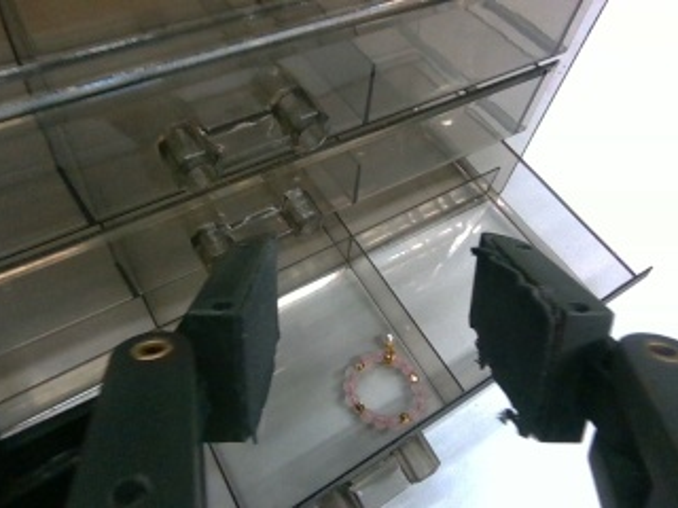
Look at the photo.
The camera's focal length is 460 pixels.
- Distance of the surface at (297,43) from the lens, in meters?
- About 0.093 m from the camera.
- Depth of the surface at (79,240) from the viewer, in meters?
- Close to 0.102 m.
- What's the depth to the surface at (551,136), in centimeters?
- Close to 23.5 cm.
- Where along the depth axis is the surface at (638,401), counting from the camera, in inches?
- 2.4 in from the camera.
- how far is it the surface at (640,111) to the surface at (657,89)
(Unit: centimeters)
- I'd say 2.7 cm.
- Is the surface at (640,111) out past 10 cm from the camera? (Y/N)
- Y.
